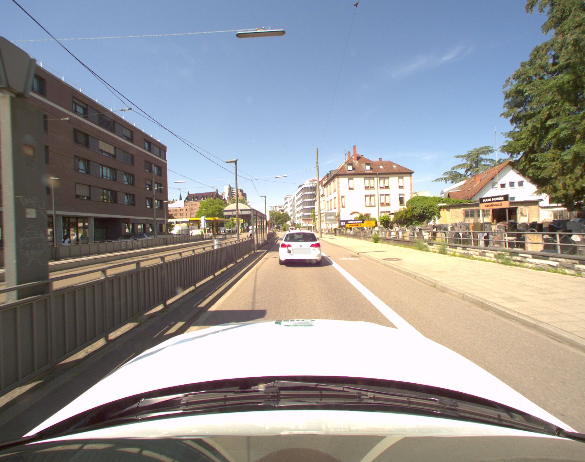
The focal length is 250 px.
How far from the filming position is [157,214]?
4176cm

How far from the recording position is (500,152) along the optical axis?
1048 cm

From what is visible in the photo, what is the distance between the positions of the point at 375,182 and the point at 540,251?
4292 centimetres

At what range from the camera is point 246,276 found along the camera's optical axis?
7.87 meters

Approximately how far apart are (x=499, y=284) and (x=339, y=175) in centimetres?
4342

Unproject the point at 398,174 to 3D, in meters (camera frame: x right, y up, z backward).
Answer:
(20.79, 11.06, -48.20)

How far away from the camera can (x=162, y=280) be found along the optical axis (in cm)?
455

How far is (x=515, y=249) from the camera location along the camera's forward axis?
7595 mm

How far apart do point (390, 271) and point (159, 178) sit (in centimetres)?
4461

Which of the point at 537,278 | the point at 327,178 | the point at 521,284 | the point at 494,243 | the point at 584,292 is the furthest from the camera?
the point at 327,178

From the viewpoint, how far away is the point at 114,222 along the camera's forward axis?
32934mm

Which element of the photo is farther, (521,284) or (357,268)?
(357,268)

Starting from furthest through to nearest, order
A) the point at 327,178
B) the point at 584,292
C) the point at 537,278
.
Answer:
1. the point at 327,178
2. the point at 537,278
3. the point at 584,292

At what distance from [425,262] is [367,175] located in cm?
4161

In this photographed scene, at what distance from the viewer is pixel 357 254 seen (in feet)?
44.8

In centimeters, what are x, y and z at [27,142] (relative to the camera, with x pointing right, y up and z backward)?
(-254, 84, -232)

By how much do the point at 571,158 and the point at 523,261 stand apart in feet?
12.3

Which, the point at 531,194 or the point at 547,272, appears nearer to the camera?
the point at 547,272

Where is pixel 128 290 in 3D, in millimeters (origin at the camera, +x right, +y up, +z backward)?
(-2442, -878, -3659)

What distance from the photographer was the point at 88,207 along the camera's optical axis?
2771cm

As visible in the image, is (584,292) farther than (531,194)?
No

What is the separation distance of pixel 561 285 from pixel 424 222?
101 feet

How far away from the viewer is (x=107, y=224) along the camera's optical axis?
32.9 metres
